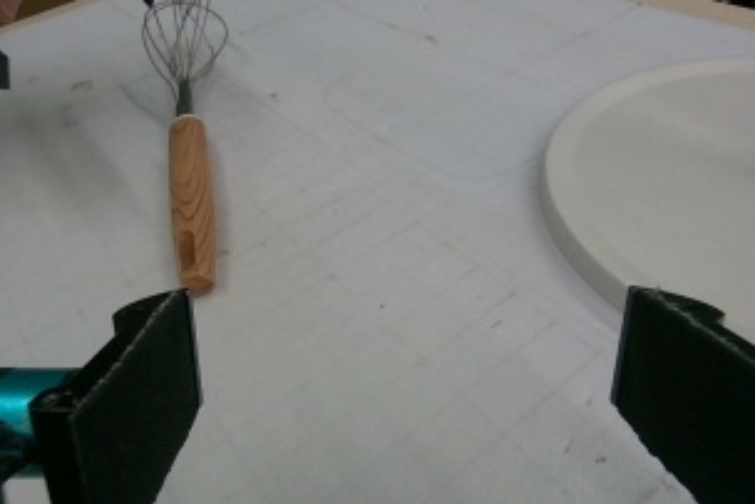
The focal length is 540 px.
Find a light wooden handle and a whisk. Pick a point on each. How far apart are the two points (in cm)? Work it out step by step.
Light wooden handle: pixel (189, 170), depth ≈ 26.1 cm
Whisk: pixel (185, 28), depth ≈ 44.2 cm
Gap in the image plane ≈ 17.0 cm
Depth gap = 44.2 - 26.1 = 18.1 cm
Straight-line distance = sqrt(gap in the image plane^2 + depth gap^2) = sqrt(17.0^2 + 18.1^2) = 24.8 cm
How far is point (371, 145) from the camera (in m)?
0.291
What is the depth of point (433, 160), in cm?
27.5
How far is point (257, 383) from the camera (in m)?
0.196
